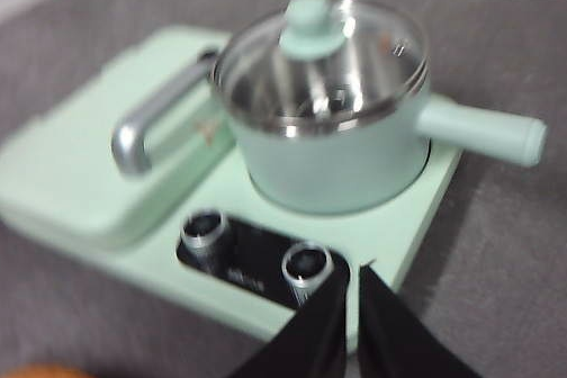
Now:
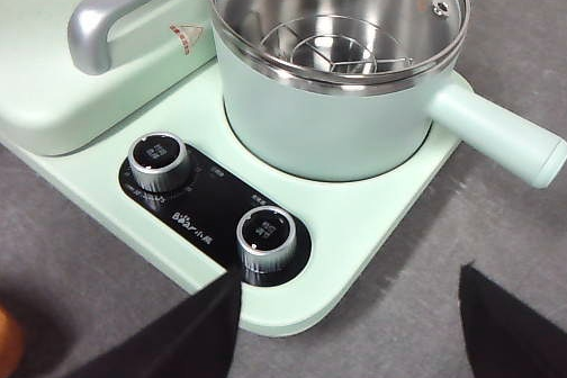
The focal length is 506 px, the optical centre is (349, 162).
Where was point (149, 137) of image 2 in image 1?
[193, 213]
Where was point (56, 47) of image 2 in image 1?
[105, 164]
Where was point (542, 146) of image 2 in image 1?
[520, 129]
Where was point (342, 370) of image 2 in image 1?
hidden
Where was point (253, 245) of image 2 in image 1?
[299, 277]
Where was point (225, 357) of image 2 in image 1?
on the gripper
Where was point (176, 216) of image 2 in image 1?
[229, 271]
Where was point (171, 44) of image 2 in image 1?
[196, 139]
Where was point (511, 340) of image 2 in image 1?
on the gripper
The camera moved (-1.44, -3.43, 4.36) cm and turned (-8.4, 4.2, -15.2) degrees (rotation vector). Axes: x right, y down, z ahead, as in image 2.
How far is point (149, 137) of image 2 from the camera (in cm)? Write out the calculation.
In image 1: (193, 213)
Lens distortion: small
With the camera's turn undone = (193, 213) rotated by (8.4, -4.2, 15.2) degrees = (153, 91)
Shift in y = 91 - 137 = -46 px
Pixels from centre = 91 - 162 = -71 px
Depth = (focal length × move down - pixels from centre × move ahead) / shift = (506 × (-3.43) - (-71) × 4.36) / (-46) = (-1735.58 - (-309.56)) / (-46) = -1426.02 / (-46) = 31.0 cm
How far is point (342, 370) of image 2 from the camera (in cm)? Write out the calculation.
In image 1: hidden, so can't triangulate
Depth by eye ≈ 31.5 cm
